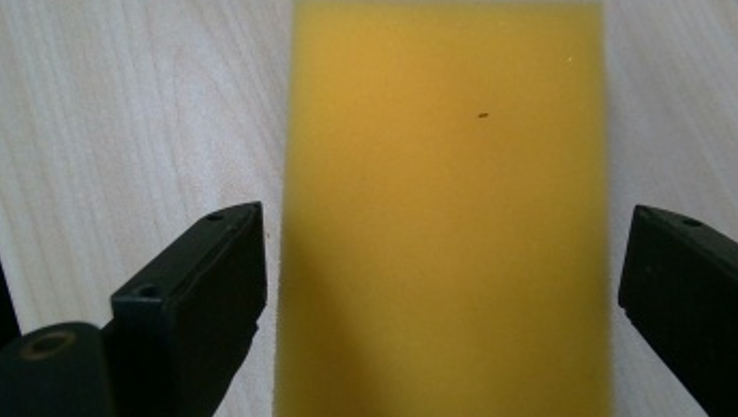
Query: How far does the camera sit from the yellow sponge at (441, 225)?
A) 9.5 centimetres B) 20.8 centimetres
Result: A) 9.5 centimetres
Query: Order the surface at (219, 362) and the surface at (274, 75) by distance to the camera: which is closest?
A) the surface at (274, 75) B) the surface at (219, 362)
Result: B) the surface at (219, 362)
Query: What's the camera depth reading for the surface at (242, 334)?
A) 5.2 centimetres B) 8.7 centimetres
Result: B) 8.7 centimetres
Query: Distance of the surface at (317, 407) from the lens?
A) 9.5 centimetres B) 16.7 centimetres
Result: A) 9.5 centimetres
Query: What's the camera depth reading for the surface at (157, 80)?
A) 3.1 centimetres B) 29.3 centimetres C) 6.6 centimetres D) 13.9 centimetres
Result: D) 13.9 centimetres
Query: The surface at (608, 107) is less than 22 centimetres from camera, true?
A) No B) Yes
Result: B) Yes
Query: What's the camera's distance to the surface at (52, 48)?
A) 126.1 centimetres B) 29.5 centimetres C) 14.2 centimetres D) 61.0 centimetres
Result: C) 14.2 centimetres
